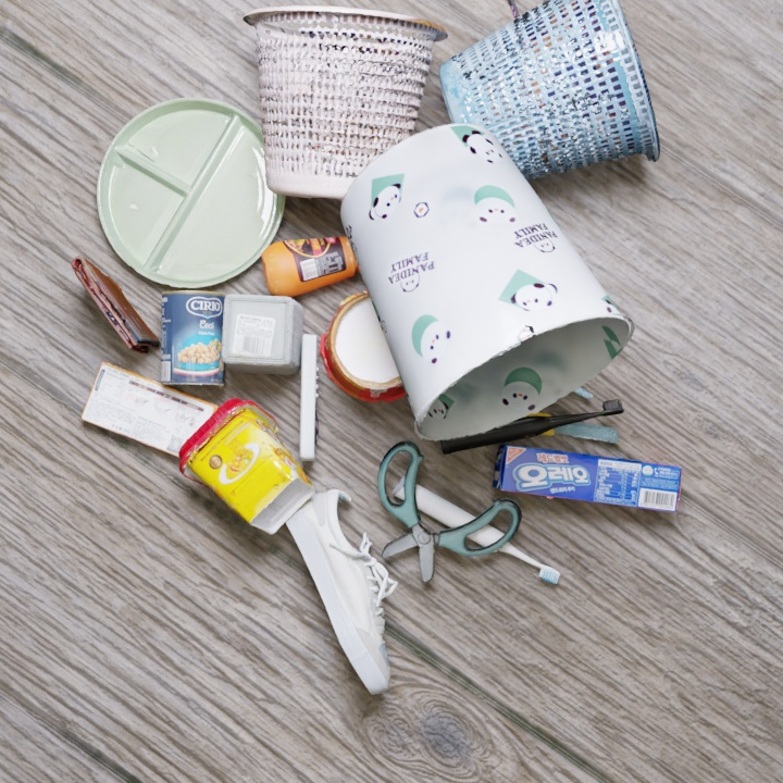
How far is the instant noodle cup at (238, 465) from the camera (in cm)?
114.4
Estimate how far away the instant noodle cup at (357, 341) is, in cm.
115.5
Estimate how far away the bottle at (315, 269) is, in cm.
118.5
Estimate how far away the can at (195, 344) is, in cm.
118.2
